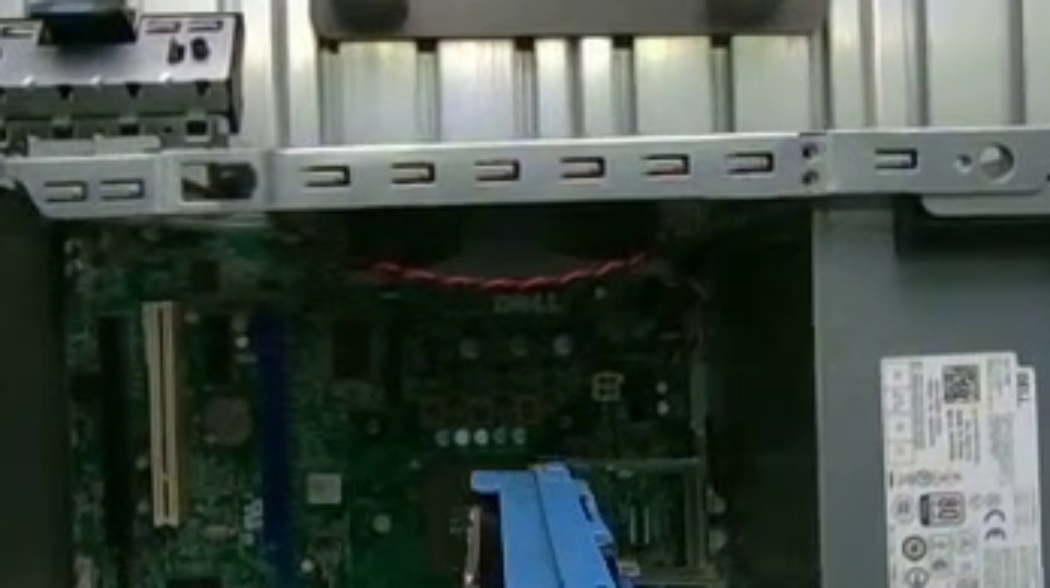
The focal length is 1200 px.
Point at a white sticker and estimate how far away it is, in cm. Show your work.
Position in the image: (960, 411)
Edges: (888, 498), (1039, 493)
Size in the image = sqrt((1039 - 888)^2 + (498 - 493)^2) = 151 px
Physical size ≈ 4.1 cm
Depth = focal length * physical size / size in the image = 1200 * 4.1 / 151 = 32.6 cm
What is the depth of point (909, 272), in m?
0.32
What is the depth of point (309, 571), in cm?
46.0
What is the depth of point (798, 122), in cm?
48.3
